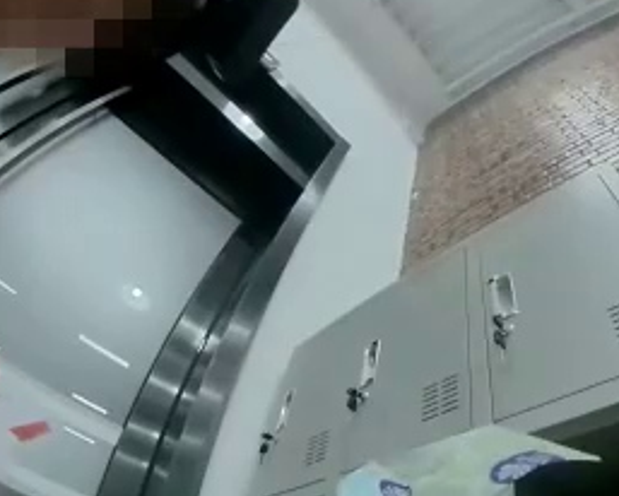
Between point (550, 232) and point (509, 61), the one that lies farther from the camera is point (509, 61).
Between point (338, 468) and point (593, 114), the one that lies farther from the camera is point (593, 114).
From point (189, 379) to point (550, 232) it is 1.00 metres.
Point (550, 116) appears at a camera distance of 1.80 metres.
